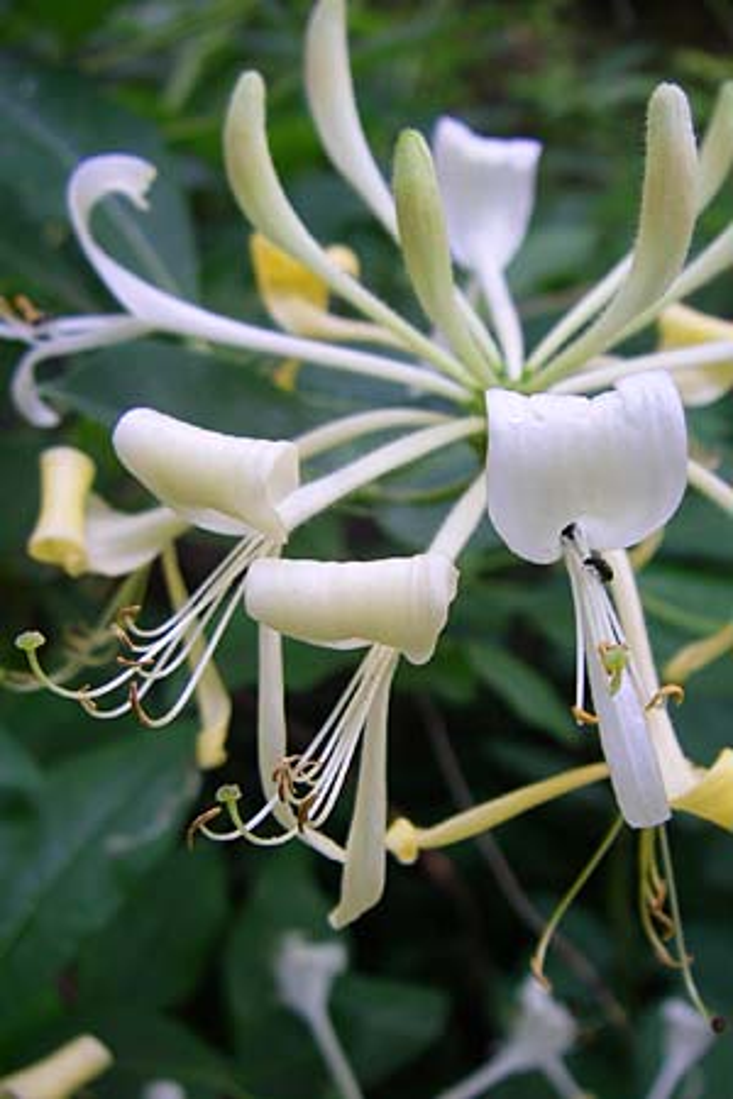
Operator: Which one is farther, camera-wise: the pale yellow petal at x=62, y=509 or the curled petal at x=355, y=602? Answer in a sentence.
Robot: Comparing the pale yellow petal at x=62, y=509 with the curled petal at x=355, y=602, the object at greater depth is the pale yellow petal.
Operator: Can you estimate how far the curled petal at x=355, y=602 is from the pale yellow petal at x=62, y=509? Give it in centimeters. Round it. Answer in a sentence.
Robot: The distance of the pale yellow petal at x=62, y=509 from the curled petal at x=355, y=602 is about 5 cm.
